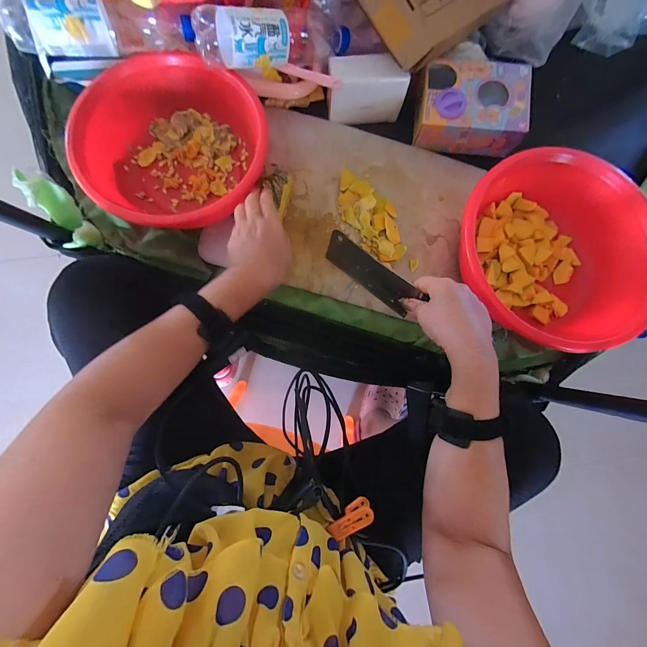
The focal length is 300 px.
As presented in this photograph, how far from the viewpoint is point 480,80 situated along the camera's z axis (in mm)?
507

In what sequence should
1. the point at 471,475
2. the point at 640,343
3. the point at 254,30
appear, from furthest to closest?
the point at 640,343
the point at 254,30
the point at 471,475

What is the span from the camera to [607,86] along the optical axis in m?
0.702

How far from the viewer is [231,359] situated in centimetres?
37.8

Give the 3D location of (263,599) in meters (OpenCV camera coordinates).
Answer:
(-0.044, 0.200, 0.218)

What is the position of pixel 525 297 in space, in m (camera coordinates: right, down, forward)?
(0.338, -0.043, 0.502)

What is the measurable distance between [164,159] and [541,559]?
2.615m

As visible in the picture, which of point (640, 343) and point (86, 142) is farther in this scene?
point (640, 343)

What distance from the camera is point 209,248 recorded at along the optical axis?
20.20 inches

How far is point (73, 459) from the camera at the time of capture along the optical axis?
0.219 meters

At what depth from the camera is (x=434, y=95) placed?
0.507 m

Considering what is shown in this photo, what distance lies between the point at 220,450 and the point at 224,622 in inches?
8.72

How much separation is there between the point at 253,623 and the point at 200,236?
499 mm

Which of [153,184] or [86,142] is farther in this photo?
[153,184]

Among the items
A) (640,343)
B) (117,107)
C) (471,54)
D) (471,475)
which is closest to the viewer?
(471,475)

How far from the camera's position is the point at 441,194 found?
1.765 ft

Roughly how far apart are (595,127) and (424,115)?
547 mm

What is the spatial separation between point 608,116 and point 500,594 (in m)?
0.986

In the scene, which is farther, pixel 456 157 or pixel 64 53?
pixel 456 157

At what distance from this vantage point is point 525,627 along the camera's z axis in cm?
23.7

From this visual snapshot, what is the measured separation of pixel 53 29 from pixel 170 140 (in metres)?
0.171

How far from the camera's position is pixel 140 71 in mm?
466

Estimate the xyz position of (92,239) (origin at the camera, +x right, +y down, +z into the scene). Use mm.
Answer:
(-353, -128, 459)
